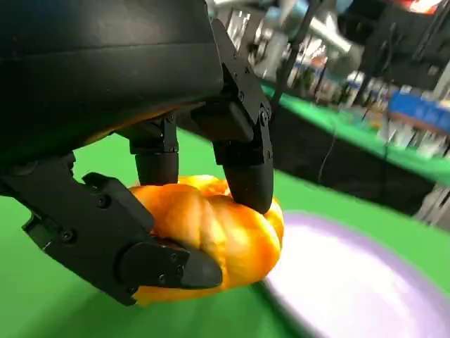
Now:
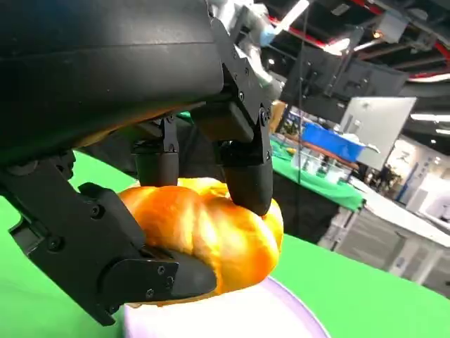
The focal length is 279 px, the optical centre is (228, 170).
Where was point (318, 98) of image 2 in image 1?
[404, 64]
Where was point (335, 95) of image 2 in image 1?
[425, 59]
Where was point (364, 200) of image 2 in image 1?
out of view
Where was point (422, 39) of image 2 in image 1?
out of view
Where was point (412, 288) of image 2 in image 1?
out of view
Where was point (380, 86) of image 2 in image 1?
out of view
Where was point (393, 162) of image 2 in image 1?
out of view
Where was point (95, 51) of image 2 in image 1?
on the gripper
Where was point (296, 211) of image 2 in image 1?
[382, 188]
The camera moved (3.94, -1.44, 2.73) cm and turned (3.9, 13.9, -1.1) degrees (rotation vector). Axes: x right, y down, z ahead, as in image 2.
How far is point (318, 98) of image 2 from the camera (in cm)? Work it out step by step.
Match in image 1: (404, 64)
Lens distortion: small
Without the rotation = (404, 64) rotated by (-3.9, -13.9, 1.1) degrees = (319, 98)
Shift in x = 319 - 318 = 1 px, too small to triangulate
Depth ≈ 239.7 cm
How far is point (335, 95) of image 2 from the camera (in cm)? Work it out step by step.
Match in image 1: (425, 59)
Lens distortion: small
Without the rotation = (425, 59) rotated by (-3.9, -13.9, 1.1) degrees = (335, 95)
Shift in x = 335 - 335 = 0 px, too small to triangulate
Depth ≈ 230.6 cm
